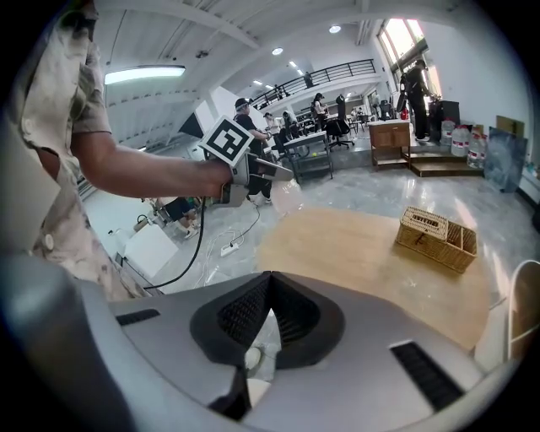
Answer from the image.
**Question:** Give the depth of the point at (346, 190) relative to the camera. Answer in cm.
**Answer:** 170.5 cm

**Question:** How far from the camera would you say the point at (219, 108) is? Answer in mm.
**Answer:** 2567 mm

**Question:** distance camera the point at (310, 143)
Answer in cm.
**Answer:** 195.1 cm

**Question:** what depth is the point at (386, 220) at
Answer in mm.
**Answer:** 487 mm

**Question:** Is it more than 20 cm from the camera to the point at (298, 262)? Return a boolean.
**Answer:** true

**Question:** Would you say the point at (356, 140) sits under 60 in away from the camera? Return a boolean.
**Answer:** false

